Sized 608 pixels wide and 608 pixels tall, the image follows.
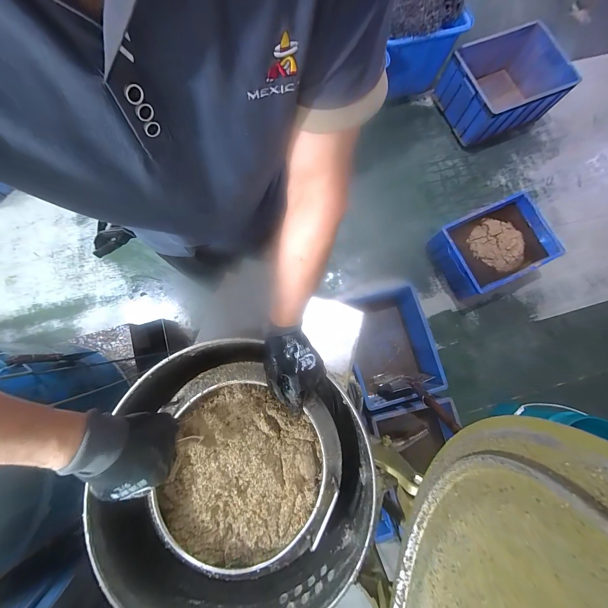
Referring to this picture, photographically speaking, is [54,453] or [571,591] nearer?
[571,591]

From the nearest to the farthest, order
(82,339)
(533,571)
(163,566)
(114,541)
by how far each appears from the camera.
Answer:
(533,571) < (114,541) < (163,566) < (82,339)

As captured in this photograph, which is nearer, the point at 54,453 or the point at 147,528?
the point at 54,453

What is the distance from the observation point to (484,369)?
48.88 inches

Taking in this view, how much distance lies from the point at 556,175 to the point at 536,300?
2.250 feet

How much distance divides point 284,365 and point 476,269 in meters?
1.225

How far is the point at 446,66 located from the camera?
1.363m

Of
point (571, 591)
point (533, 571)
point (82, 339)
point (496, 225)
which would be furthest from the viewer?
point (496, 225)

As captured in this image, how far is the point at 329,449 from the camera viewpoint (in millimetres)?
499

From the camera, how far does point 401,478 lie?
0.433 meters

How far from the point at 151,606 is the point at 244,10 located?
755 mm

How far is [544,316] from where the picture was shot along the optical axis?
1412 millimetres

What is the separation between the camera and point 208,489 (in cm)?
50.6

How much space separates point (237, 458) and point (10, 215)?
1.782 meters

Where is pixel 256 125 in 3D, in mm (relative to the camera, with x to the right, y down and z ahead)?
(-40, -151, 223)

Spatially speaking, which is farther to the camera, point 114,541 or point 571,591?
point 114,541

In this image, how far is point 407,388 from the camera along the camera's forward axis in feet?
3.402

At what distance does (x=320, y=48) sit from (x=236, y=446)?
60.0cm

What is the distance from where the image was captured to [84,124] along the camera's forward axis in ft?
0.580

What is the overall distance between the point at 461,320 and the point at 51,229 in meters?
2.124

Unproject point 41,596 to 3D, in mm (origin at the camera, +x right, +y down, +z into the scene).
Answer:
(-608, 678, 611)

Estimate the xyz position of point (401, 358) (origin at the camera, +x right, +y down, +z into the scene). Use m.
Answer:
(0.495, 0.275, 1.332)

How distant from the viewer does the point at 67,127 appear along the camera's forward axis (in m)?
0.175
